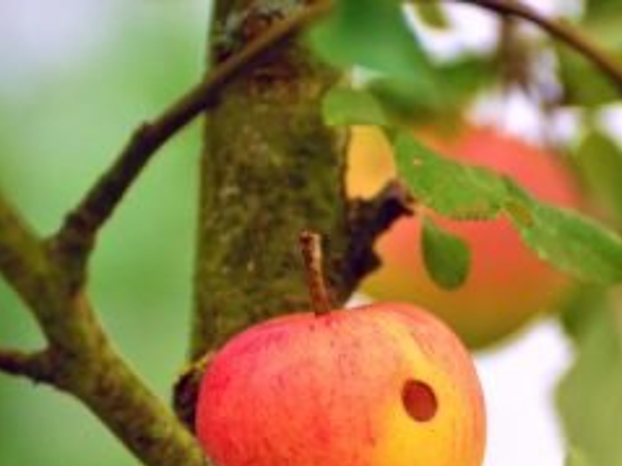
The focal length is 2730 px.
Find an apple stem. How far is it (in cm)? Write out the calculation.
Pixel: (316, 272)
Opposite edges: (308, 230), (324, 313)
Apparent span = √((324 − 308)² + (313 − 230)²) = 85 px
True span ≈ 1.9 cm
Depth = focal length × true span ÷ apparent span = 2730 × 1.9 ÷ 85 = 61.0 cm
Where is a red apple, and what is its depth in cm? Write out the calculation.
Pixel: (347, 423)
Opposite edges: (199, 410), (482, 436)
Apparent span = √((482 − 199)² + (436 − 410)²) = 284 px
True span ≈ 6.3 cm
Depth = focal length × true span ÷ apparent span = 2730 × 6.3 ÷ 284 = 60.6 cm
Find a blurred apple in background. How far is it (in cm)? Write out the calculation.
Pixel: (490, 243)
Opposite edges: (376, 128), (532, 316)
Apparent span = √((532 − 376)² + (316 − 128)²) = 244 px
True span ≈ 7.7 cm
Depth = focal length × true span ÷ apparent span = 2730 × 7.7 ÷ 244 = 86.2 cm
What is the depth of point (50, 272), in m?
0.510
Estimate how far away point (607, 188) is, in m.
0.899
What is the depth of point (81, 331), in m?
0.514
